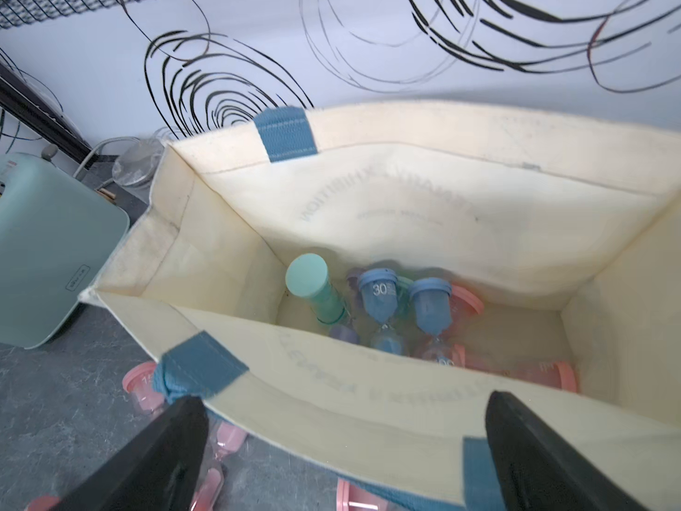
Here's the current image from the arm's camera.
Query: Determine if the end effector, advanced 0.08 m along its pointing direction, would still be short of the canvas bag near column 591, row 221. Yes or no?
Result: Yes.
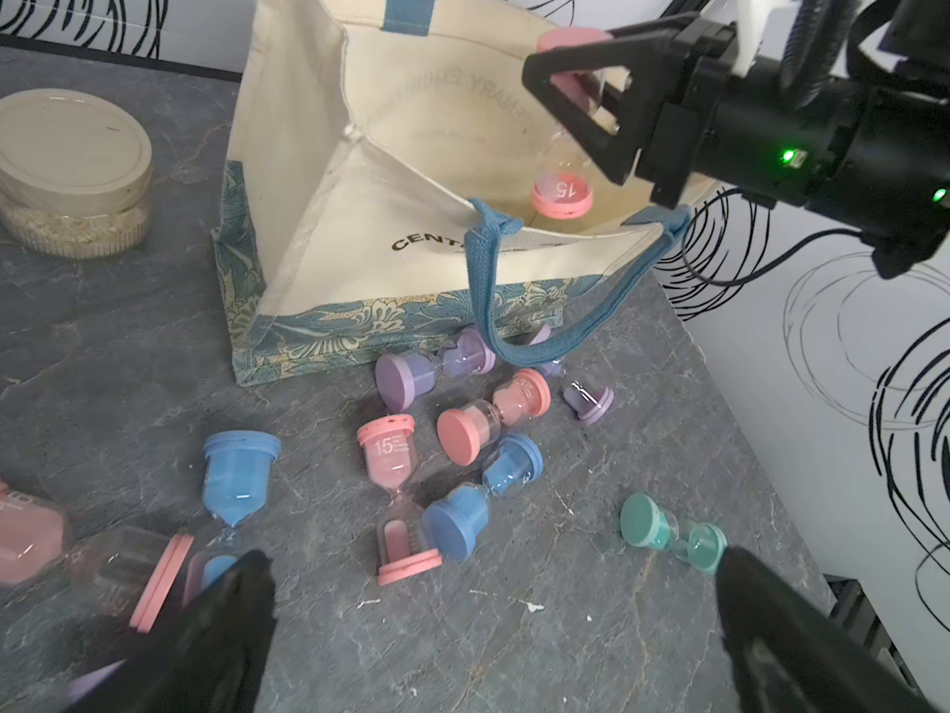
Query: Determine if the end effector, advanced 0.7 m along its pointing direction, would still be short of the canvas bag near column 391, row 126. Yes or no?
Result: No.
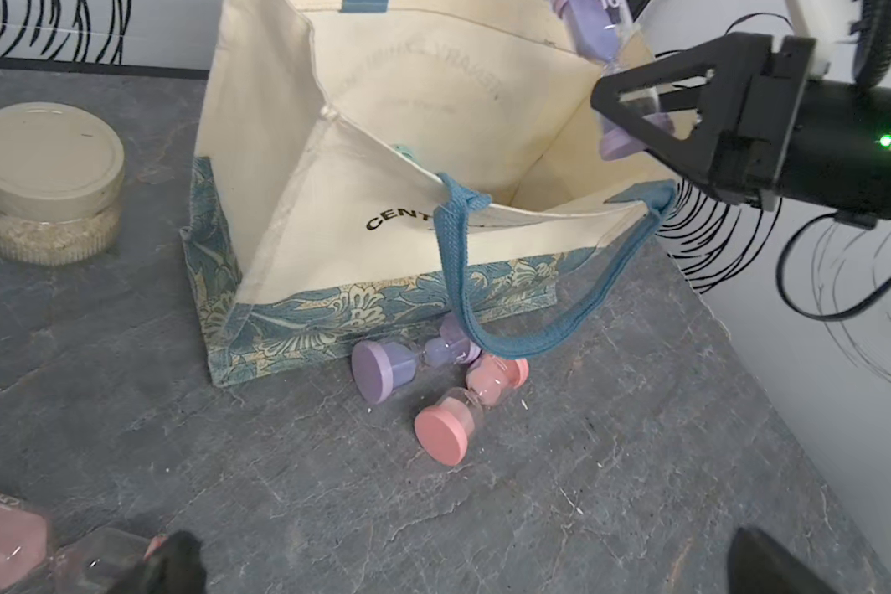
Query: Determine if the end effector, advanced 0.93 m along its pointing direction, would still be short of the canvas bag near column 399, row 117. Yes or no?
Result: No.
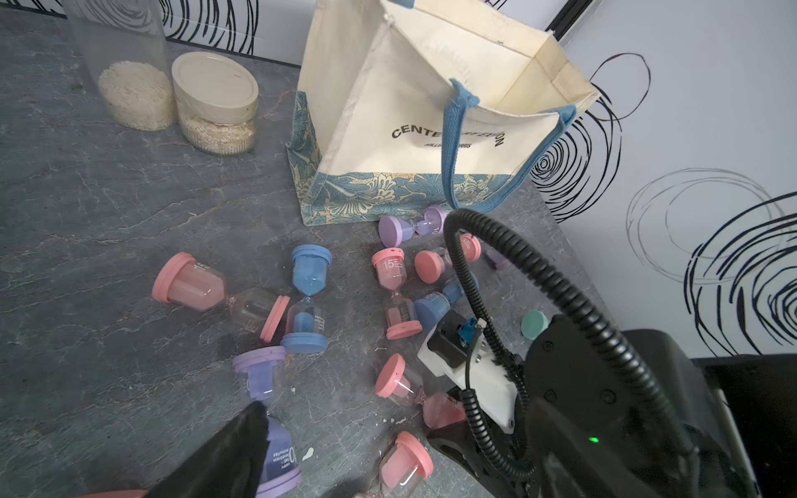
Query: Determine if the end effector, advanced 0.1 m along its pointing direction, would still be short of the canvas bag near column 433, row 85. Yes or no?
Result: Yes.
